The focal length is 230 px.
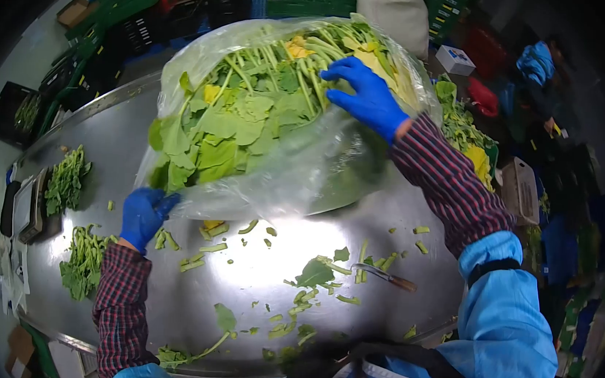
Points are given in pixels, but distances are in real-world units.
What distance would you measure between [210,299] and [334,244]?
360mm

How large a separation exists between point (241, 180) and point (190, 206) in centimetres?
11.6

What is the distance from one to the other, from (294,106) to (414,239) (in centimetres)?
50.2

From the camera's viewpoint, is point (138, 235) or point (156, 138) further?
point (156, 138)

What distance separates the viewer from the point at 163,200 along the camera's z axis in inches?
13.15

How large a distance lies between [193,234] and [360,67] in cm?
54.5

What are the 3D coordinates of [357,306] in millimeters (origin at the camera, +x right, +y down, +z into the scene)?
(150, 311, 529)

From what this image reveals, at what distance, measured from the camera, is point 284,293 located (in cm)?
52.5

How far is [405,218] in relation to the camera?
623 mm

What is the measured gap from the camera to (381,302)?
52.7cm

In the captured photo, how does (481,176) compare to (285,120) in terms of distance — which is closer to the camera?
(285,120)

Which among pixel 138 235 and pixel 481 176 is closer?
pixel 138 235

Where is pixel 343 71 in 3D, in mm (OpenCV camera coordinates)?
(58, -170, 286)

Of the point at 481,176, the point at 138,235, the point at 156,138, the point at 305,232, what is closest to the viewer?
the point at 138,235

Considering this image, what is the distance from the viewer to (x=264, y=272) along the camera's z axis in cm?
54.1

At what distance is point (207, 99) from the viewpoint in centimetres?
37.2

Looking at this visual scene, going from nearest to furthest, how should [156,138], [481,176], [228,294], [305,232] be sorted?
[156,138], [228,294], [305,232], [481,176]

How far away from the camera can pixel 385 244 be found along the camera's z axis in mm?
585

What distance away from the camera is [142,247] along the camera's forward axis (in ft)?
0.946

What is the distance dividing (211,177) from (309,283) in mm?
353

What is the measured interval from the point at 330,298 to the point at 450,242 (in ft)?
1.182

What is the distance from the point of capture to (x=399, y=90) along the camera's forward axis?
0.433m

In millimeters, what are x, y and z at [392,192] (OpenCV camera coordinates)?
(291, 8, 683)
